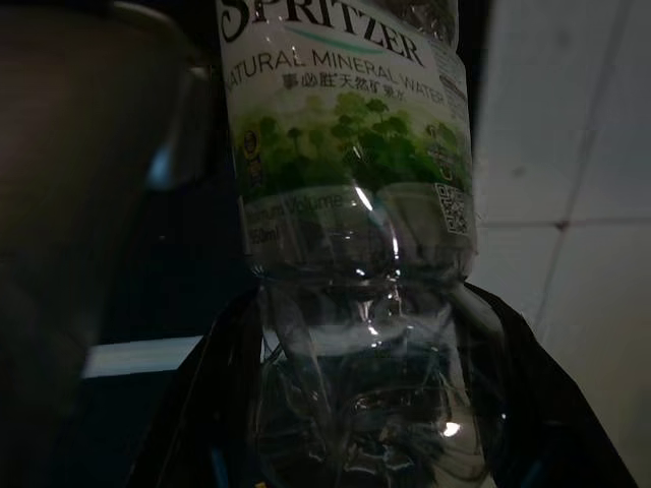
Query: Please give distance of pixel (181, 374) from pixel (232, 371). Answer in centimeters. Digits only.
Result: 0.9
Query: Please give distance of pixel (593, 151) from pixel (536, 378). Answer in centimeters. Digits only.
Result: 76.4
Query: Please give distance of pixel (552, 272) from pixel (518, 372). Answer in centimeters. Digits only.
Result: 81.4
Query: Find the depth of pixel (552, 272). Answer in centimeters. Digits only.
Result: 78.3
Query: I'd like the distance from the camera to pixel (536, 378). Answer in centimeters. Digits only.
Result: 7.3
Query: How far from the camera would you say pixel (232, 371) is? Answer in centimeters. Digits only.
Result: 8.0
